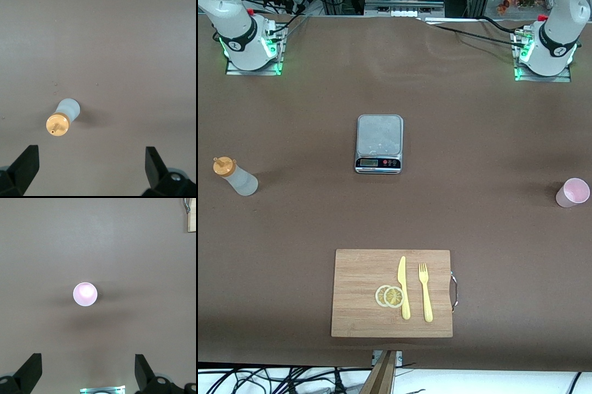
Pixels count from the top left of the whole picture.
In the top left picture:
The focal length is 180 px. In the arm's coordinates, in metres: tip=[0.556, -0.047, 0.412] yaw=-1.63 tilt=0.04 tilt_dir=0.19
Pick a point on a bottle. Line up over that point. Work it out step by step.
Bottle: pixel (63, 118)
Going straight down, the gripper lands at: (101, 91)
Gap right in the image ≈ -0.089 m
Gap up in the image ≈ -0.040 m
Image right, in the arm's axes = (cos(yaw), sin(yaw)) = (cos(-1.63), sin(-1.63)) = (-0.059, -0.998)
Image up, in the arm's axes = (-sin(yaw), cos(yaw)) = (0.998, -0.059)
Move = gap right · image right + gap up · image up = -0.089 · (-0.059, -0.998) + (-0.040) · (0.998, -0.059) = (-0.035, 0.091) m
Target = tip + move = (0.556, -0.047) + (-0.035, 0.091) = (0.521, 0.044) m
Distance to move = √((-0.035)² + 0.091²) = 0.097 m
Already lined up (within 0.02 m)? 0.097 ≥ 0.02, so no
